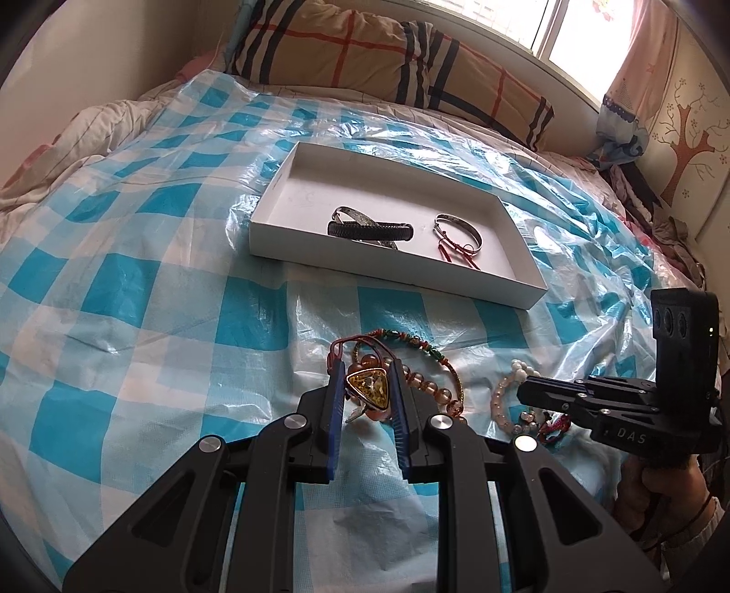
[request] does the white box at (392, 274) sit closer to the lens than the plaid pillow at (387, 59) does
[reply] yes
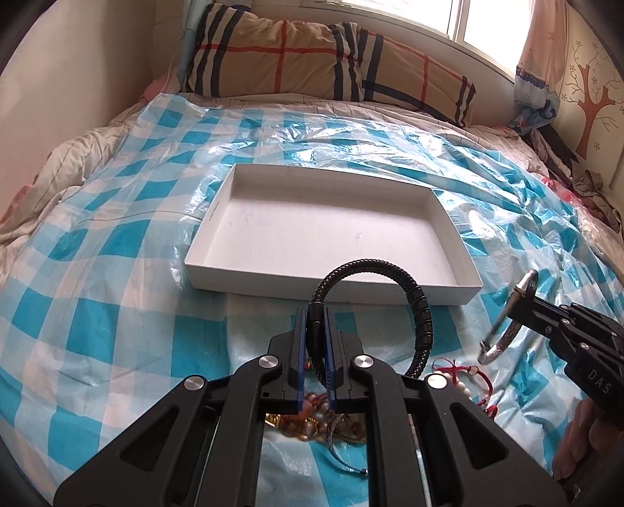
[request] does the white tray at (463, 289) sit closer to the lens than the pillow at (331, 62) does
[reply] yes
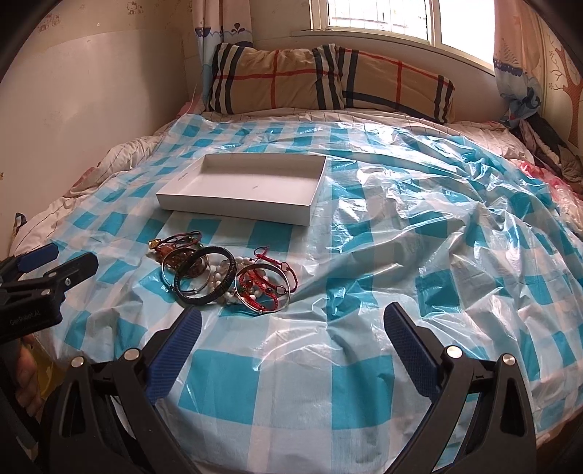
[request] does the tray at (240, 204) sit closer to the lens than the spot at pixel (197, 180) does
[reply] yes
